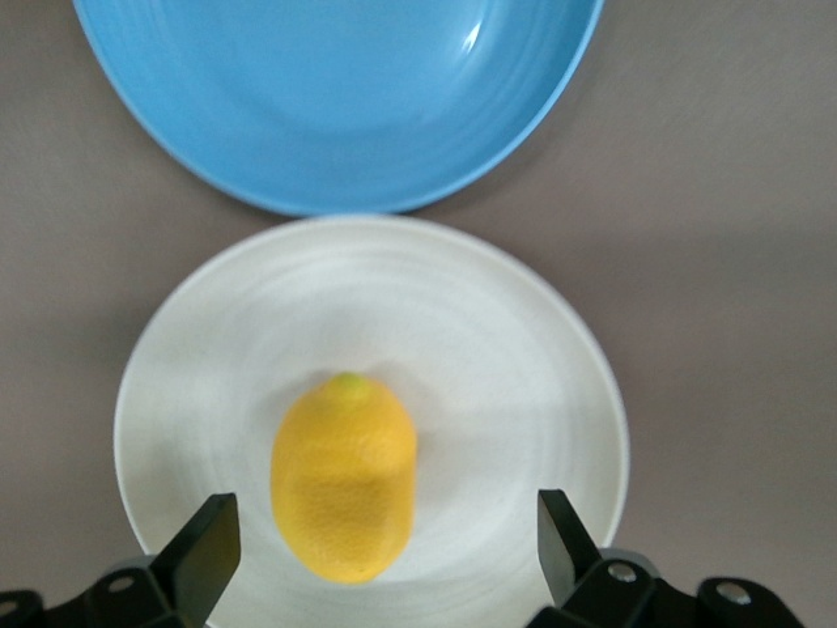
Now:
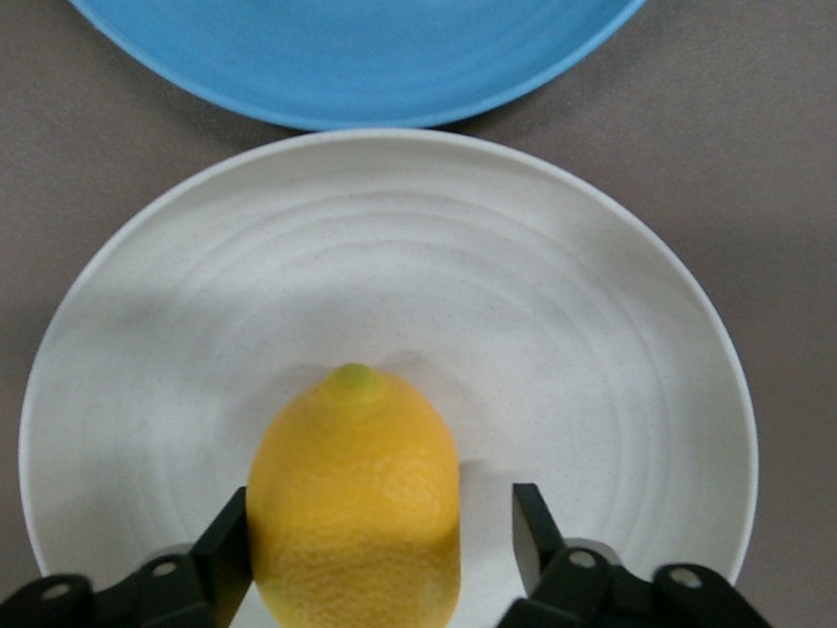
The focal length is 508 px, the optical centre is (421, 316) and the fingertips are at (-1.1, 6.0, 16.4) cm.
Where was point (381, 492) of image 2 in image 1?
[361, 457]
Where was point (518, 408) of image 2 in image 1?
[465, 403]
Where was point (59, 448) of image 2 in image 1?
[138, 431]
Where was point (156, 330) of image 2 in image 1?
[204, 348]
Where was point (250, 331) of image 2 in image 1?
[270, 348]
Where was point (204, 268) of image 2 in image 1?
[238, 304]
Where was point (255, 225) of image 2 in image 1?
[273, 276]
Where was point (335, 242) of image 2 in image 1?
[330, 287]
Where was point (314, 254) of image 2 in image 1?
[315, 295]
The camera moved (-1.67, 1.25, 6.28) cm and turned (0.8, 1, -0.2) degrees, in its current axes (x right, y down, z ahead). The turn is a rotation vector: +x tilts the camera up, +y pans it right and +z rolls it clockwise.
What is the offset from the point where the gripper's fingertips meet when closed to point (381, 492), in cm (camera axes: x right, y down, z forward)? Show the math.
Match in image 1: (361, 457)
Lens distortion: small
With the camera's turn undone = (361, 457) rotated by (-0.8, -1, 0.2) degrees = (351, 465)
Shift in x = 351 − 381 = -30 px
Pixels from centre = 351 − 421 = -70 px
Depth = (focal length × move right − pixels from centre × move ahead) ÷ shift = (508 × (-1.67) − (-70) × 6.28) ÷ (-30) = (-848.36 − (-439.6)) ÷ (-30) = -408.76 ÷ (-30) = 13.6 cm
Right of the camera = (x − centre x) × depth ÷ focal length = (381 − 421) × 13.6 ÷ 508 = -1.1 cm
Down from the camera = (y − centre y) × depth ÷ focal length = (492 − 316) × 13.6 ÷ 508 = 4.7 cm
Offset = (right, down, depth) − fingertips = (-1.1, 4.7, 13.6) − (-1.1, 6.0, 16.4) = (0.0, -1.3, -2.8) cm
Between the fingers? maybe
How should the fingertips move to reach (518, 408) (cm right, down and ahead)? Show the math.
Match in image 1: (465, 403)
Lens distortion: small
With the camera's turn undone = (465, 403) rotated by (-0.8, -1, 0.2) degrees = (456, 410)
Shift in x = 456 − 518 = -62 px
Pixels from centre = 456 − 421 = 35 px
Depth = (focal length × move right − pixels from centre × move ahead) ÷ shift = (508 × (-1.67) − 35 × 6.28) ÷ (-62) = (-848.36 − 219.8) ÷ (-62) = -1068.16 ÷ (-62) = 17.2 cm
Right of the camera = (x − centre x) × depth ÷ focal length = (518 − 421) × 17.2 ÷ 508 = 3.3 cm
Down from the camera = (y − centre y) × depth ÷ focal length = (408 − 316) × 17.2 ÷ 508 = 3.1 cm
Offset = (right, down, depth) − fingertips = (3.3, 3.1, 17.2) − (-1.1, 6.0, 16.4) = (4.4, -2.9, 0.8) cm
Between the fingers? no
